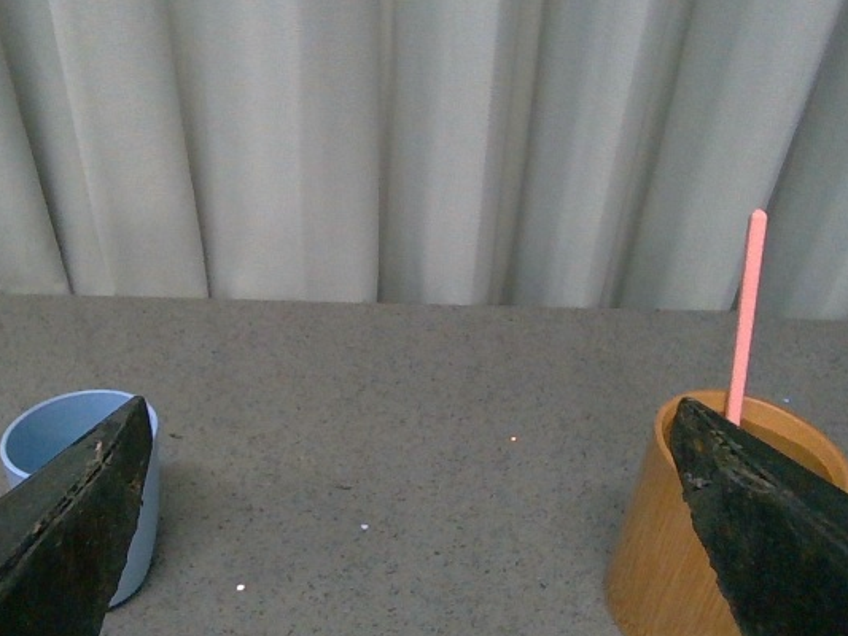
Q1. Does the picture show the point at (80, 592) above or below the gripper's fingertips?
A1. Below

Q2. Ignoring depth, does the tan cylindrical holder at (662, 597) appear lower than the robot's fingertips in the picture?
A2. Yes

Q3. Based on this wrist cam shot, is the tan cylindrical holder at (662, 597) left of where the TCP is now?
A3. No

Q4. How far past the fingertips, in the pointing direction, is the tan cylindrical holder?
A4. 11.5 centimeters

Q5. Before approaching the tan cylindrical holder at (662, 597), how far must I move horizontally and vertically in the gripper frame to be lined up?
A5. Right: 14.9 centimeters, then down: 22.9 centimeters

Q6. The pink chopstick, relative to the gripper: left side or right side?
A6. Right

